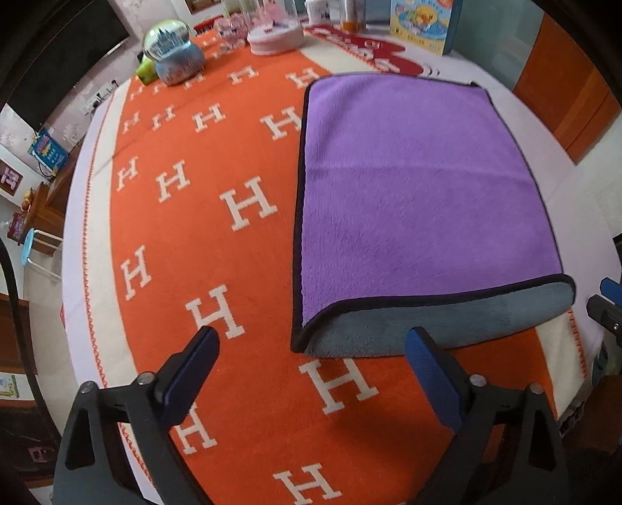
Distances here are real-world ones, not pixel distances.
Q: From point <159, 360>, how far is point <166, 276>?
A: 9 cm.
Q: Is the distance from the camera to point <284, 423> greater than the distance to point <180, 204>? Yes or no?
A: No.
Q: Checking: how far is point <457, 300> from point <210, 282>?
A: 21 cm.
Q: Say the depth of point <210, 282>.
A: 20 cm.
